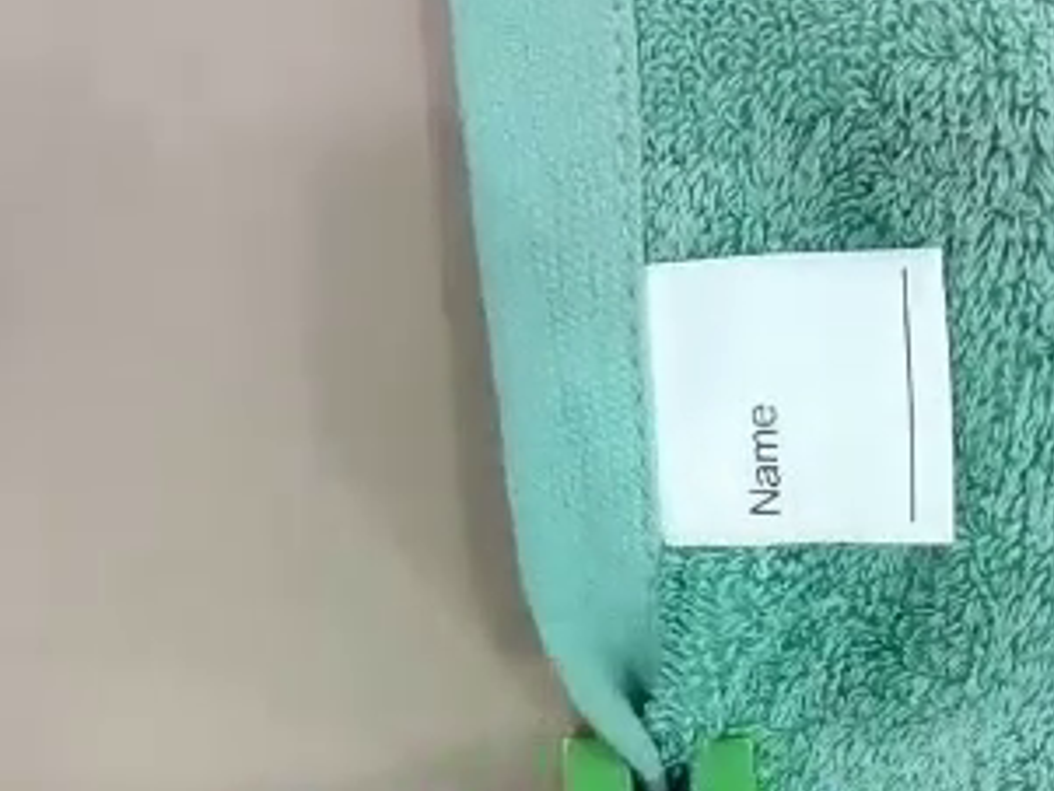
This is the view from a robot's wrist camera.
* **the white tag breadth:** 3.3 centimetres
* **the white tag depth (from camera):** 13.6 centimetres
